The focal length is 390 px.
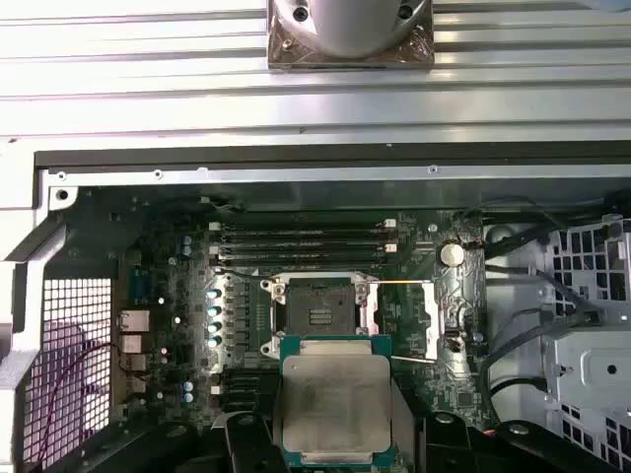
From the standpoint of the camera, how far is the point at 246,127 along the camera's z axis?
373mm

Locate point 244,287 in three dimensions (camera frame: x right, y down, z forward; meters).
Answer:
(-0.059, 0.040, 0.336)

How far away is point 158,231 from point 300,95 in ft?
0.602

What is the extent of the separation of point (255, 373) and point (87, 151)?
21.7 cm

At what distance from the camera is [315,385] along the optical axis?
15.7 cm

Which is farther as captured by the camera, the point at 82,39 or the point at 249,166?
the point at 82,39

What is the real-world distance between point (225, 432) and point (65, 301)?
7.90 inches

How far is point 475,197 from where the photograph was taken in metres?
0.294

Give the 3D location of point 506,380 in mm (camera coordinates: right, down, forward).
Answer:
(168, 121, 336)

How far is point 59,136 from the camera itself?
369mm

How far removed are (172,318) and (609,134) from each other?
427mm

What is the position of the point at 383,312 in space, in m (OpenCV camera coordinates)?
(0.060, 0.062, 0.336)

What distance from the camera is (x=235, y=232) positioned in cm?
34.0

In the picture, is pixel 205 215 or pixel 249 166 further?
pixel 205 215

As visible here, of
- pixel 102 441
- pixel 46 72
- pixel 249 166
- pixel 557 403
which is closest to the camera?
pixel 249 166

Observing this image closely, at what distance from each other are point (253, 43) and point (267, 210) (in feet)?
0.555

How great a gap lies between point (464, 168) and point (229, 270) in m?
0.216

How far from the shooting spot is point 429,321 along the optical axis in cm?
33.4

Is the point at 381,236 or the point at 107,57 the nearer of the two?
the point at 381,236

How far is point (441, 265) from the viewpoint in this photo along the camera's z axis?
1.108 feet

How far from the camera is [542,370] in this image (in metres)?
0.342

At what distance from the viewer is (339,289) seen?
335 mm

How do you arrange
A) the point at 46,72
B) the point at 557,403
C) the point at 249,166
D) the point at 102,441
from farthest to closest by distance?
the point at 46,72 → the point at 557,403 → the point at 102,441 → the point at 249,166
